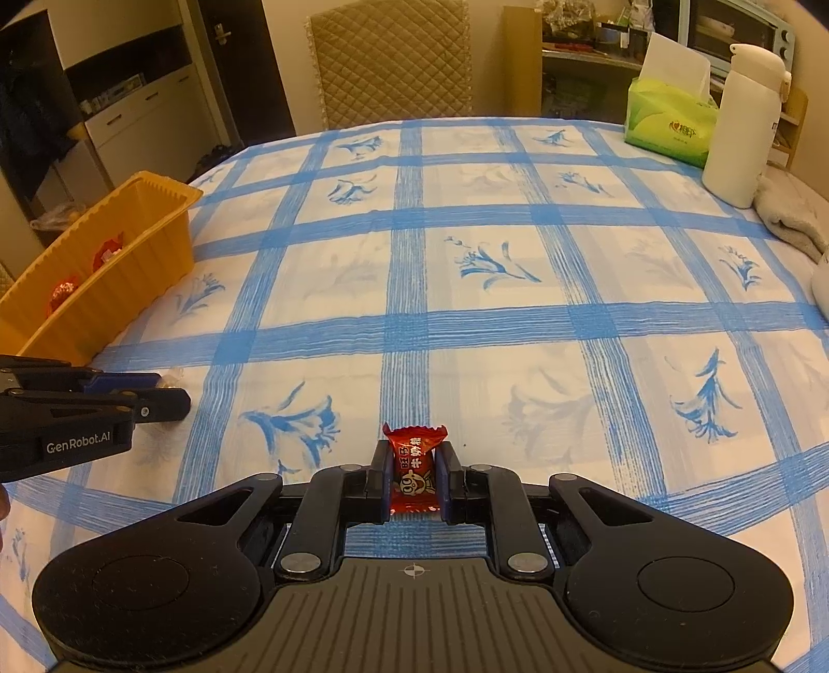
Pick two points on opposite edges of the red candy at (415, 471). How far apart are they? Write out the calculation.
Real size ≈ 3.3 cm
Edges: (415, 426), (415, 512)
Size in pixels = 512 - 426 = 86 px
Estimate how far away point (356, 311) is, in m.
0.24
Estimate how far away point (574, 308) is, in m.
0.22
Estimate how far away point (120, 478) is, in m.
0.18
